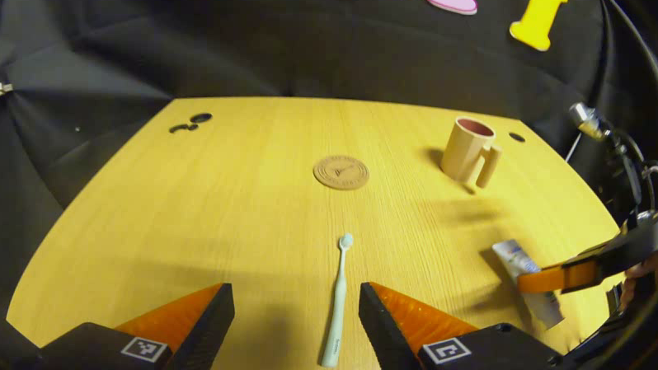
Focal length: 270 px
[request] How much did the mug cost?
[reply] Can't tell from the photo.
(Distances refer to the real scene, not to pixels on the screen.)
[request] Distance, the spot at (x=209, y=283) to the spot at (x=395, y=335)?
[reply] 217mm
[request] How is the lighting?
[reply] The tabletop is brightly lit with soft shadows, while the background is dark.
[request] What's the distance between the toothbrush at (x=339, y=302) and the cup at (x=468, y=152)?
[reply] 327mm
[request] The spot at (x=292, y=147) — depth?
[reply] 471mm
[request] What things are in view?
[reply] A wooden table holds a mug, a round coaster, a thin pale toothbrush-like object and a whitish tube-like item held by an orange gripper, with black sheeting behind.
